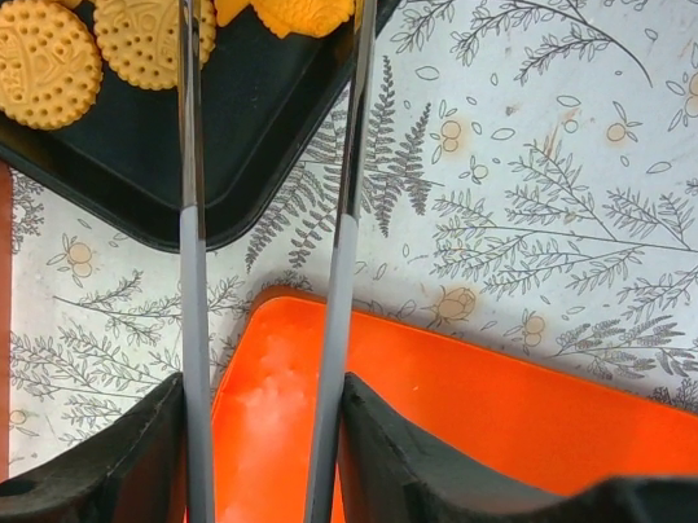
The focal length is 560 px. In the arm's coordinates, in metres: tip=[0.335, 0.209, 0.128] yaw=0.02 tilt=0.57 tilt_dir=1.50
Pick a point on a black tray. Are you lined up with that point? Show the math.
Black tray: pixel (106, 161)
Going straight down, the gripper lands at: (251, 274)
Offset right in the image: about -0.062 m
Offset up in the image: about 0.053 m
Image right, in the arm's axes = (cos(yaw), sin(yaw)) = (cos(0.02), sin(0.02)) = (1.000, 0.020)
Image up, in the arm's axes = (-sin(yaw), cos(yaw)) = (-0.020, 1.000)
Move = offset right * image right + offset up * image up = -0.062 * (1.000, 0.020) + 0.053 * (-0.020, 1.000) = (-0.063, 0.052) m
Target = tip + move = (0.335, 0.209) + (-0.063, 0.052) = (0.272, 0.261) m
Length of the move = sqrt((-0.063)^2 + 0.052^2) = 0.082 m
Lined up (within 0.02 m)? 0.082 >= 0.02, so no
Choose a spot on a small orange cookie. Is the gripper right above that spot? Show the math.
Small orange cookie: pixel (38, 60)
Going straight down, the gripper lands at: (251, 274)
Offset right in the image: about -0.083 m
Offset up in the image: about 0.093 m
Image right, in the arm's axes = (cos(yaw), sin(yaw)) = (cos(0.02), sin(0.02)) = (1.000, 0.020)
Image up, in the arm's axes = (-sin(yaw), cos(yaw)) = (-0.020, 1.000)
Move = offset right * image right + offset up * image up = -0.083 * (1.000, 0.020) + 0.093 * (-0.020, 1.000) = (-0.085, 0.091) m
Target = tip + move = (0.335, 0.209) + (-0.085, 0.091) = (0.250, 0.300) m
Length of the move = sqrt((-0.085)^2 + 0.091^2) = 0.125 m
Lined up (within 0.02 m)? 0.125 >= 0.02, so no
